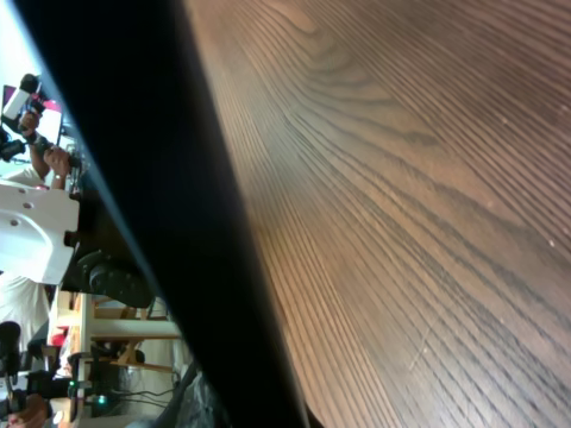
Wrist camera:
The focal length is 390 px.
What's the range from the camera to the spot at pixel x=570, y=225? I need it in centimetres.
17.1 cm.
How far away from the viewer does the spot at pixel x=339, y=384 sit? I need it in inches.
I'd say 10.4 in.
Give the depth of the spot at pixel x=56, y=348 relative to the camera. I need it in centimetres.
About 156.7 cm.
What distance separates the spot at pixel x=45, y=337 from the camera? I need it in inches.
It's roughly 64.7 in from the lens.
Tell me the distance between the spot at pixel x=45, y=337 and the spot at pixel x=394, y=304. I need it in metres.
About 1.884 m.
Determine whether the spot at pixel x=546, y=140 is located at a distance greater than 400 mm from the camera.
No.
